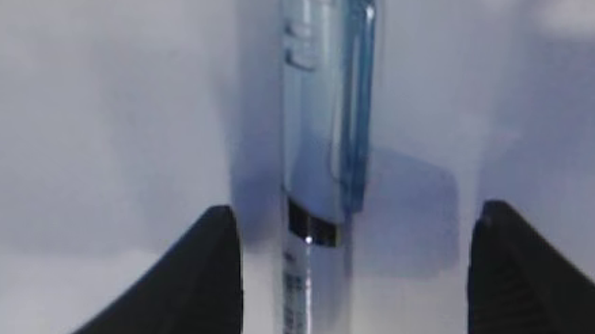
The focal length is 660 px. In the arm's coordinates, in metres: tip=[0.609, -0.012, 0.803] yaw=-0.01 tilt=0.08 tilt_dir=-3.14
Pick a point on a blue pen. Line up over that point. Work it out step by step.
Blue pen: at (329, 7)
Going straight down, the gripper lands at: (350, 221)
Gap right in the picture ≈ -0.003 m
Gap up in the picture ≈ 0.040 m
Picture right, in the arm's axes = (cos(yaw), sin(yaw)) = (cos(-0.01), sin(-0.01)) = (1.000, -0.010)
Picture up, in the arm's axes = (-sin(yaw), cos(yaw)) = (0.010, 1.000)
Move = gap right * picture right + gap up * picture up = -0.003 * (1.000, -0.010) + 0.040 * (0.010, 1.000) = (-0.003, 0.040) m
Goal = tip + move = (0.609, -0.012) + (-0.003, 0.040) = (0.606, 0.028) m
Length of the move = sqrt((-0.003)^2 + 0.040^2) = 0.040 m
Lined up before moving (within 0.02 m)? 0.040 >= 0.02, so no
